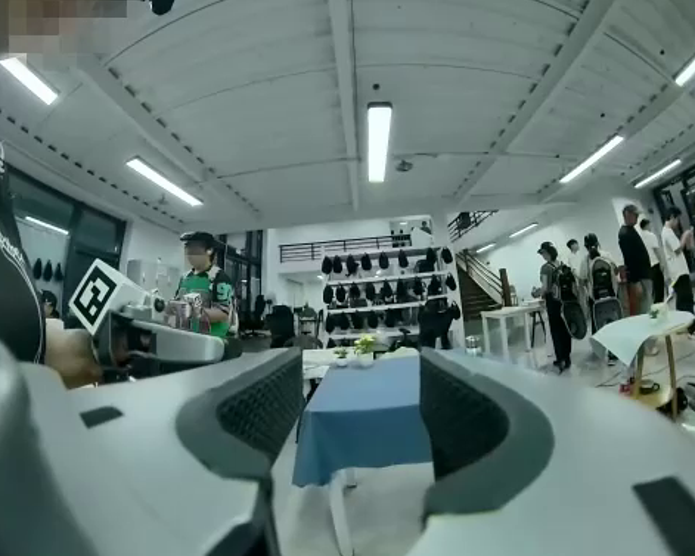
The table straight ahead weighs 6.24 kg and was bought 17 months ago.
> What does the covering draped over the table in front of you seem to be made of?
Fabric
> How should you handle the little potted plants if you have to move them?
Gently, keeping them upright
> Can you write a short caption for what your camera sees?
A gripper's view of a bright, white-walled room with people standing around and shelves of dark items at the back.
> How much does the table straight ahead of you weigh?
The table straight ahead weighs 6.24 kg.
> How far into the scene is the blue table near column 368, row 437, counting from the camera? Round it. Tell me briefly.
Roughly 0.6m.
